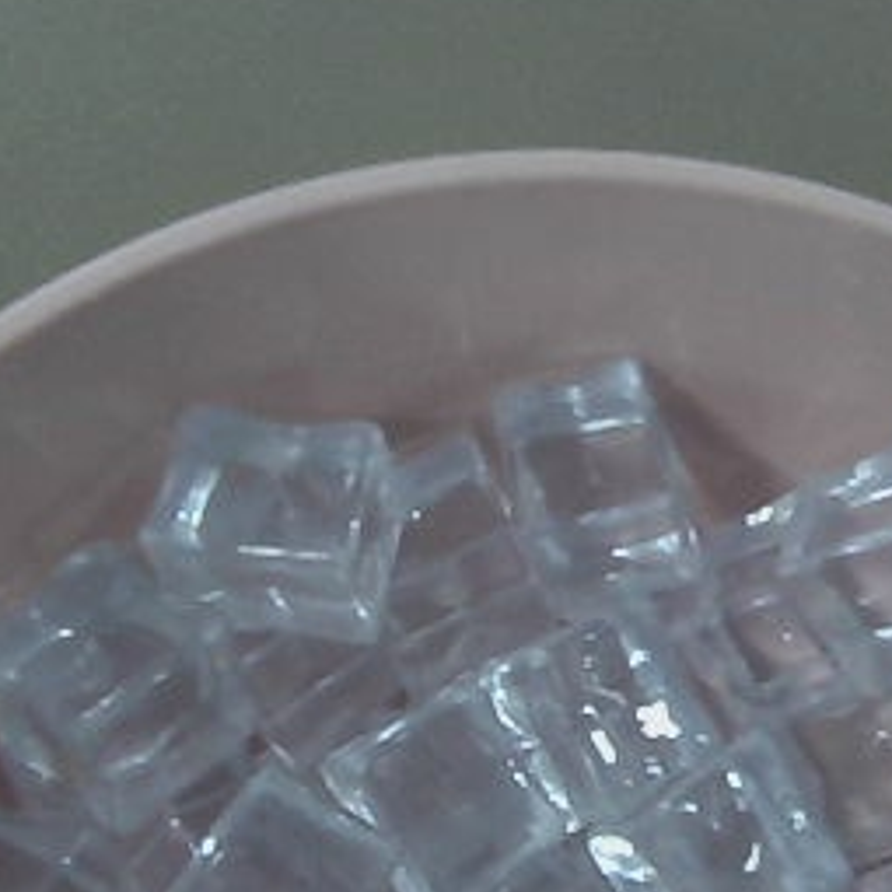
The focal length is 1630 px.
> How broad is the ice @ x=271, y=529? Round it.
about 3cm
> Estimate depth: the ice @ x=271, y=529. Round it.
about 18cm
